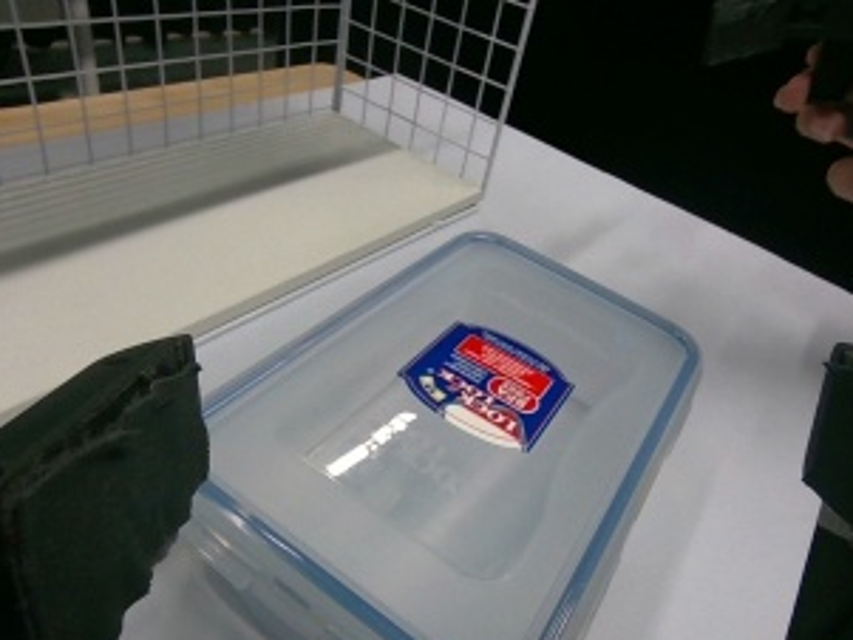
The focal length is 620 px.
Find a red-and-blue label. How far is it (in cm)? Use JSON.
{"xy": [483, 380], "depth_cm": 21.9}
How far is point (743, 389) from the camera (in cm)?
35.9
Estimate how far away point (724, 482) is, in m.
0.297
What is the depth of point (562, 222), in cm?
47.1
